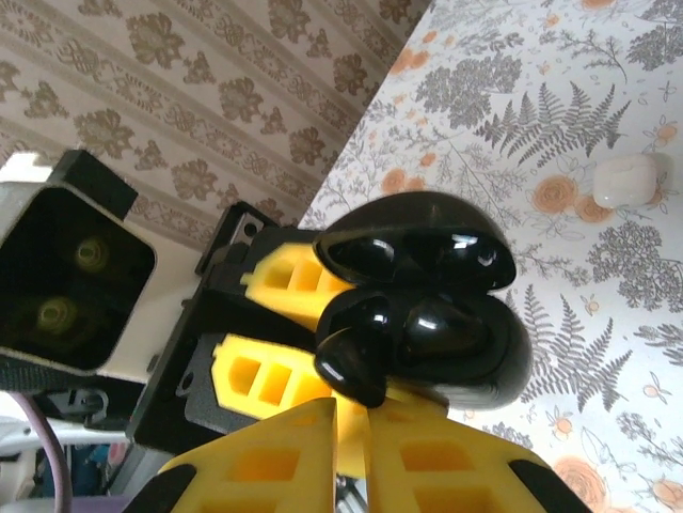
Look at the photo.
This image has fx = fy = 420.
How far does point <157, 166> lie from the point of view of this shot?
(A) 60.7 cm (B) 102.2 cm
A
Say the depth of the case @ <470, 347>.
(A) 7.7 cm (B) 3.3 cm (C) 5.0 cm
A
If you measured straight from the case @ <470, 347> to point <359, 369> with a ruler, what would you get?
(A) 2.1 cm (B) 3.9 cm (C) 1.1 cm
A
I'm trying to figure out how much farther back point <614, 61> is than the small white rounded box @ <628, 180>. Any idea?
(A) 4.0 cm (B) 10.7 cm (C) 6.5 cm
C
distance camera point <217, 360>
(A) 20.8 cm (B) 12.0 cm
B
Can you tell if point <204, 219> is closer to the camera than point <130, 343>?
(A) No (B) Yes
A
Point <281, 263> — depth?
(A) 6.4 cm (B) 13.1 cm
B
Please compute the straight-line distance between point <281, 263> and point <204, 219>.
(A) 111.6 cm (B) 58.8 cm (C) 16.3 cm (D) 31.0 cm
B
